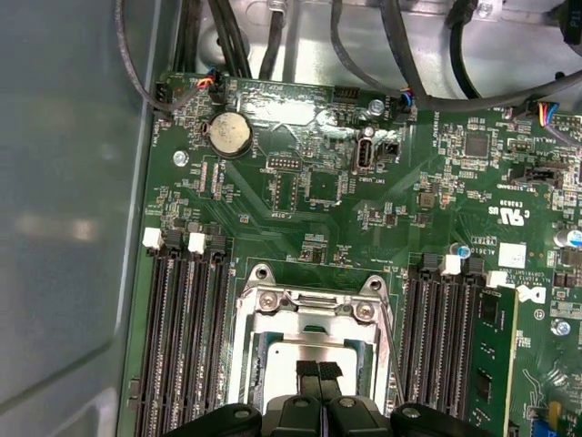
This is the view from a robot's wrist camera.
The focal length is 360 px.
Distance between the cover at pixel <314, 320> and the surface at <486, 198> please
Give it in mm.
About 105mm
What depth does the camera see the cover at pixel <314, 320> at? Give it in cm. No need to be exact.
About 17cm
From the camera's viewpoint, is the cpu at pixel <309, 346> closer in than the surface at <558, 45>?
Yes
